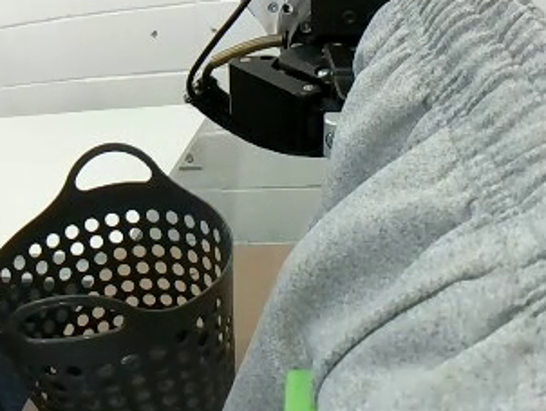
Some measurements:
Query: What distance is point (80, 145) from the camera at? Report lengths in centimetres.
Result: Around 127.3 centimetres.
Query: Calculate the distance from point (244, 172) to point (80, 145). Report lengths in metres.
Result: Estimated: 0.758 metres.
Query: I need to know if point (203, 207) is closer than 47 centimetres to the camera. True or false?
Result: false
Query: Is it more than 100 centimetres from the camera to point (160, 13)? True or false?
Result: true
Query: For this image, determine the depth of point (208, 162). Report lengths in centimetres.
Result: It's about 196.2 centimetres away.
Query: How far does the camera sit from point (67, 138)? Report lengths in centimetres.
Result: Around 131.5 centimetres.
